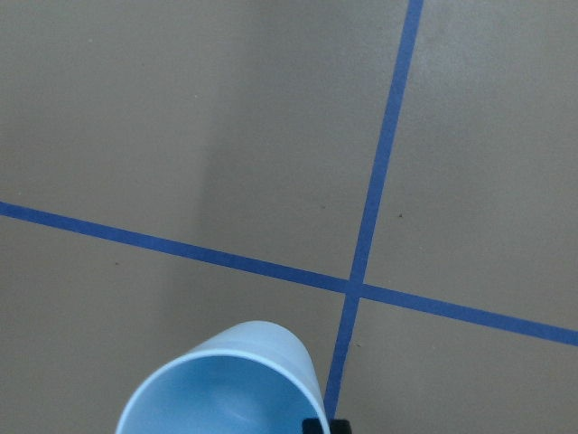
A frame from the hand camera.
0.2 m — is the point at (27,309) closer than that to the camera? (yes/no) no
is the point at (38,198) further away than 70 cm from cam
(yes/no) no
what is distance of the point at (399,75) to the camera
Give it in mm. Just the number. 291
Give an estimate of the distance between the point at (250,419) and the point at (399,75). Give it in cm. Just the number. 23.9
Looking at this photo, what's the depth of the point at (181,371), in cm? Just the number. 20.6
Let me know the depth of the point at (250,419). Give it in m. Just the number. 0.225
